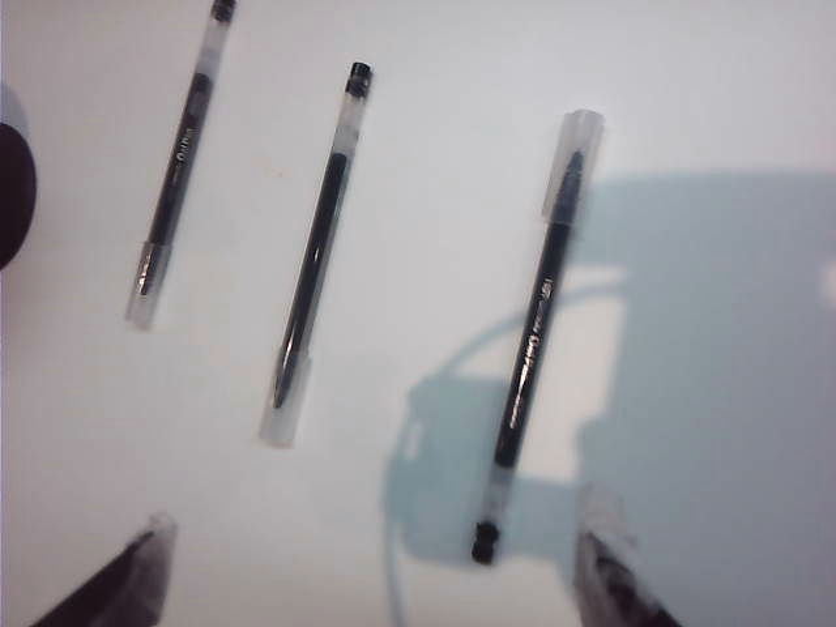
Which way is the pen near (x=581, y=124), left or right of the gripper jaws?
The answer is right.
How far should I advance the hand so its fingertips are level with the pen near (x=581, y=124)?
About 14.4 cm, forward only.
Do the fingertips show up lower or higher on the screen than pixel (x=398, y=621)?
In the shot, the fingertips appear higher than pixel (x=398, y=621).
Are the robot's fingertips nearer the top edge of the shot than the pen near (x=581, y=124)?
No.
